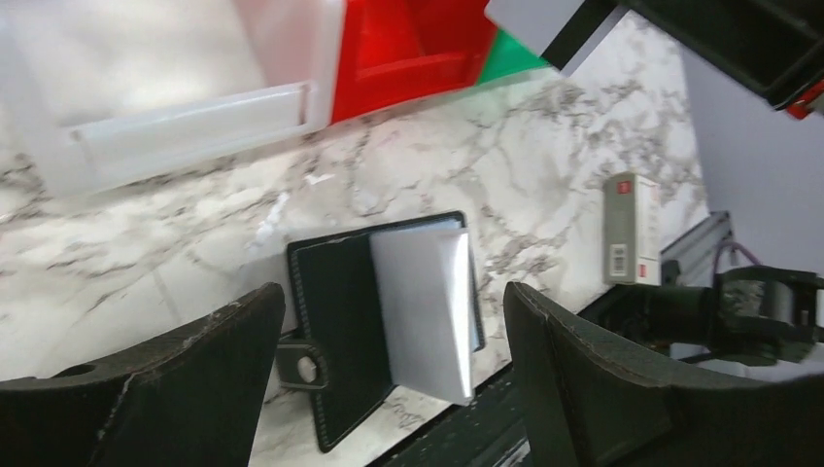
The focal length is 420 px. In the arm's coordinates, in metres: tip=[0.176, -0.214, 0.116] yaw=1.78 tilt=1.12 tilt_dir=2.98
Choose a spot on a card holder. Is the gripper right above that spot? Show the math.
Card holder: at (341, 350)
Where the gripper would land: (313, 291)
Gap right in the picture ≈ 0.021 m
Gap up in the picture ≈ -0.031 m
Picture right, in the arm's axes = (cos(yaw), sin(yaw)) = (cos(1.78), sin(1.78)) = (-0.208, 0.978)
Picture up, in the arm's axes = (-sin(yaw), cos(yaw)) = (-0.978, -0.208)
Move = gap right × picture right + gap up × picture up = 0.021 × (-0.208, 0.978) + (-0.031) × (-0.978, -0.208) = (0.026, 0.027) m
Target = tip + move = (0.176, -0.214) + (0.026, 0.027) = (0.202, -0.187) m
Length of the move = √(0.026² + 0.027²) = 0.037 m
Lined up (within 0.02 m)? 0.037 ≥ 0.02, so no
